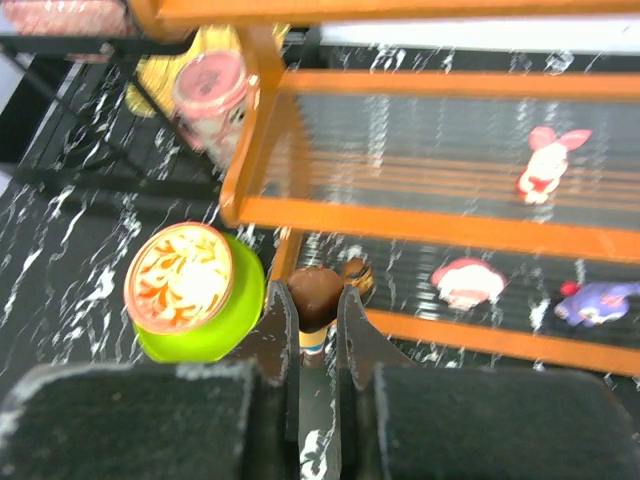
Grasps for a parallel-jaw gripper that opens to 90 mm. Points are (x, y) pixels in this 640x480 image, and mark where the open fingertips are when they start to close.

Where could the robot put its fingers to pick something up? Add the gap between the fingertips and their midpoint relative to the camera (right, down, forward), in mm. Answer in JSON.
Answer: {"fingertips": [[462, 314], [465, 256]], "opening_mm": 54, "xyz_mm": [124, 36, 346]}

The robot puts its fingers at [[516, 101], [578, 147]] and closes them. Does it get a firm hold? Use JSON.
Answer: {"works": false, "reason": "misses"}

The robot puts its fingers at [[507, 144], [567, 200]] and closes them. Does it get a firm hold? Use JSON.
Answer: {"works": true}

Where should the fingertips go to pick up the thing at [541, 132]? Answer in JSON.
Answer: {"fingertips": [[482, 161], [605, 180]]}

